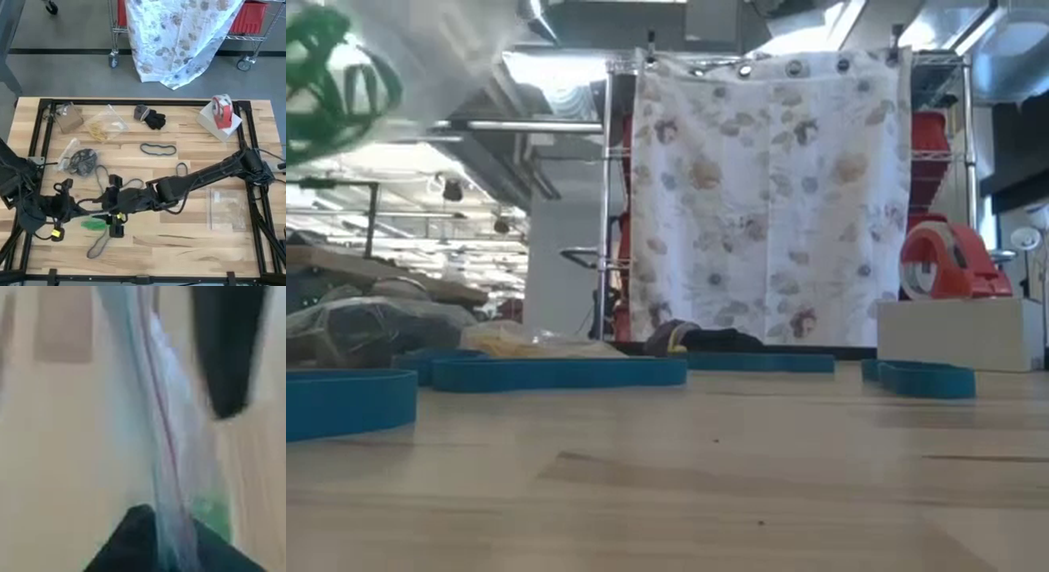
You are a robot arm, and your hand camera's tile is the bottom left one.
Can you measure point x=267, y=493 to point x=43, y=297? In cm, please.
approx. 23.3 centimetres
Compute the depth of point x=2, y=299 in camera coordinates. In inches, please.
approx. 17.5 inches
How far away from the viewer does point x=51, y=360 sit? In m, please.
approx. 0.412 metres
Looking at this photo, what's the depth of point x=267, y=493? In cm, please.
approx. 36.4 centimetres
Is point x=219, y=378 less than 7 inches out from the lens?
yes
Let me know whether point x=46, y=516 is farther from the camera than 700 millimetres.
no
